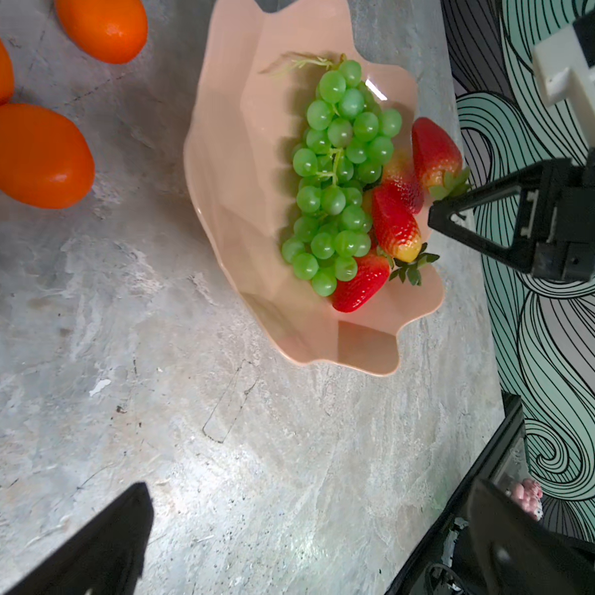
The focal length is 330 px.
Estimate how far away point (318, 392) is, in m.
0.288
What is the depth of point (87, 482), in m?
0.178
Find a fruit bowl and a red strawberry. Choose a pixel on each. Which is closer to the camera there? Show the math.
Fruit bowl: at (255, 95), depth ≈ 22.7 cm
Red strawberry: at (354, 292), depth ≈ 25.9 cm
Compare the depths: 22.7 < 25.9
Closer to the camera: fruit bowl
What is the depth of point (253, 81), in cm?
22.0
